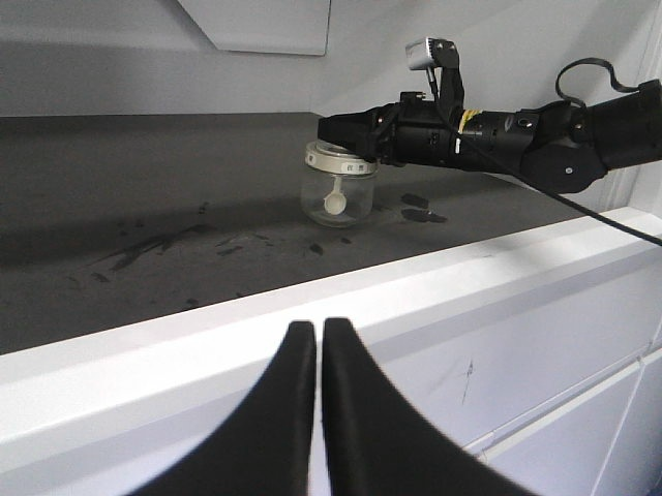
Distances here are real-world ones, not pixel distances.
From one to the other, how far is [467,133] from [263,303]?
237 mm

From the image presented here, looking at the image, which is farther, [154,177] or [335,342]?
[154,177]

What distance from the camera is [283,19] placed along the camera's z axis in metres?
1.04

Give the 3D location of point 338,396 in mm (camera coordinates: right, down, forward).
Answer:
(4, 28, 85)

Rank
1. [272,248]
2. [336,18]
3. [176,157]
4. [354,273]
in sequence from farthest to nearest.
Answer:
[336,18] > [176,157] > [272,248] > [354,273]

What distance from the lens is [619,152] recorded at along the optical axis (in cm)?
38.7

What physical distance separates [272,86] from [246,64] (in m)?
0.08

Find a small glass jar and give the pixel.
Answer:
(338, 192)

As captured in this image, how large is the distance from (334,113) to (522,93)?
1.556 ft

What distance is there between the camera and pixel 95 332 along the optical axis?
345mm

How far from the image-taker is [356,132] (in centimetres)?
50.2

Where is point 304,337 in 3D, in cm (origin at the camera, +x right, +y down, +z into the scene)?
(-0.2, 2.2, 10.4)

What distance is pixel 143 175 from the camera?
660mm

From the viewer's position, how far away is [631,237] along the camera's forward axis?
577 millimetres

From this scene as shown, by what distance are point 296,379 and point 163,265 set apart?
0.37 meters

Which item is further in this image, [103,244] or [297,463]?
[103,244]

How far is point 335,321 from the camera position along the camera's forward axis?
0.12m

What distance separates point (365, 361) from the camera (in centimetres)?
9.4
